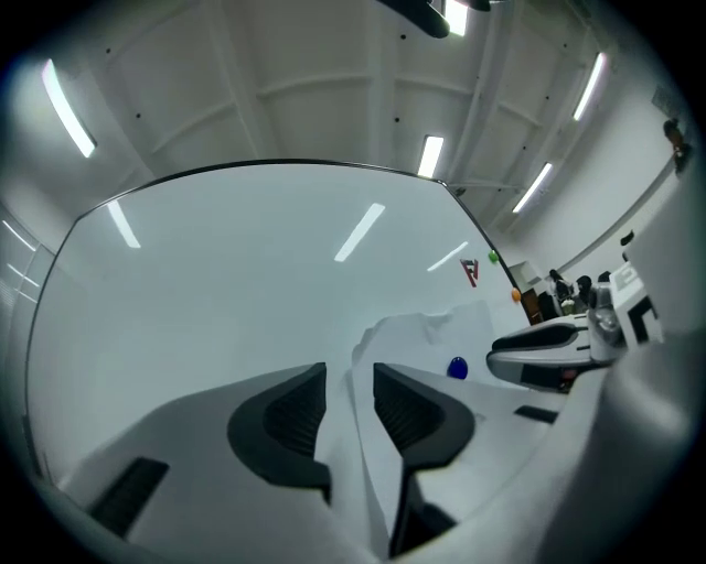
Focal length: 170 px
Give the depth of the paper seen at column 430, row 335 relative to the camera. Give it in cm. A rough figure will do. -> 19
Is it the surface at column 354, row 264 or the surface at column 353, row 373 that's closer to the camera? -> surface at column 353, row 373
Estimate the camera's range to the surface at column 242, row 318. Give it in cm. A rough figure will do. -> 15
How far back from the lens is the surface at column 370, row 300 (cm)? A rough figure will do. -> 19
What's the depth to the surface at column 402, row 282 (cm)? A rough figure will do. -> 22
What distance separates the surface at column 353, row 373 from the paper seen at column 430, row 335 (cm)? A rough figure will do. -> 11
